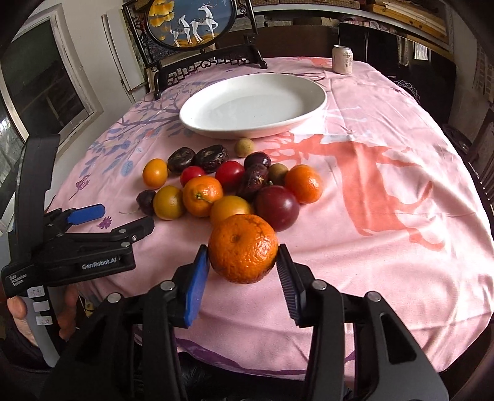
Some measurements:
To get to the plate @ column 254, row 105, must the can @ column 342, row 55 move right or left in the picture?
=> left
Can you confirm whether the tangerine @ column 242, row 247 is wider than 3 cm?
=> yes
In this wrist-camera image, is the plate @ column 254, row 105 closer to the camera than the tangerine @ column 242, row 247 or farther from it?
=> farther
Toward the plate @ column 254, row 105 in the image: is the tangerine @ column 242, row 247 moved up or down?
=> up
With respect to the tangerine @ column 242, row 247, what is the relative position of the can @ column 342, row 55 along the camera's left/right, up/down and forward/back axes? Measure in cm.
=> 28.0 cm right, 44.4 cm up, 26.3 cm forward
